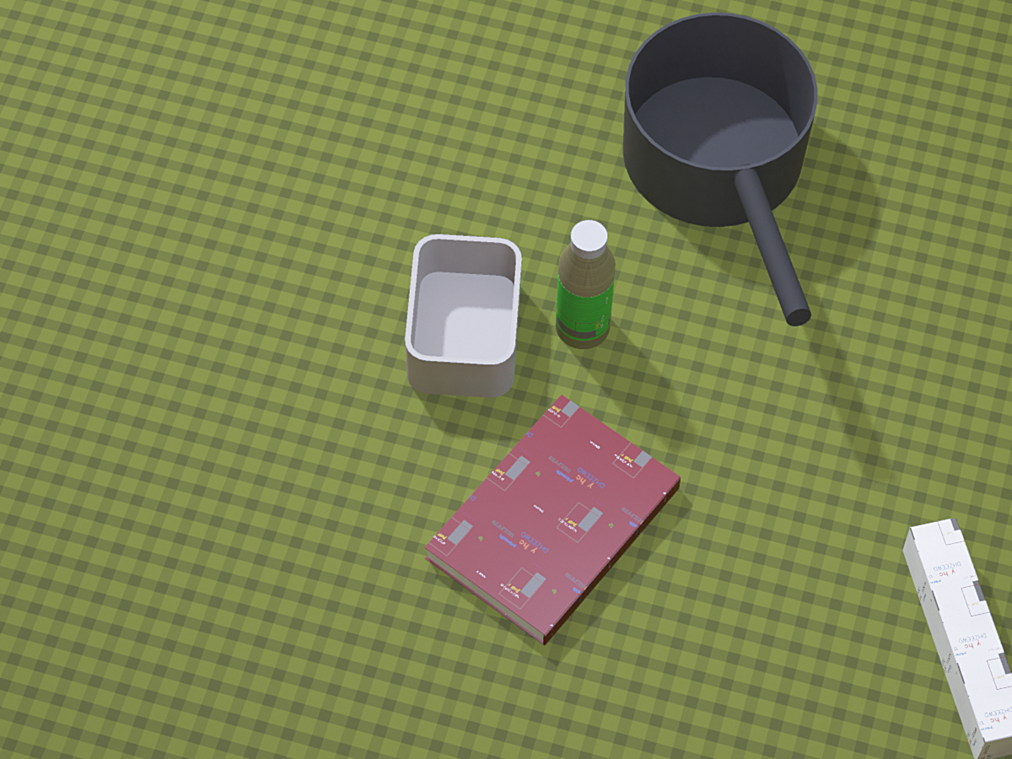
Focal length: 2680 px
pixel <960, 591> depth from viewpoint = 2.2 m
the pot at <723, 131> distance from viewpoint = 2.4 m
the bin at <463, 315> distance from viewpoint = 2.3 m
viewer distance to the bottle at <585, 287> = 2.2 m
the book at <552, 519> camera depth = 2.2 m
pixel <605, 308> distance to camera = 2.3 m
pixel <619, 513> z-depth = 2.2 m
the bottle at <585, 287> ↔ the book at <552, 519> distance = 0.2 m
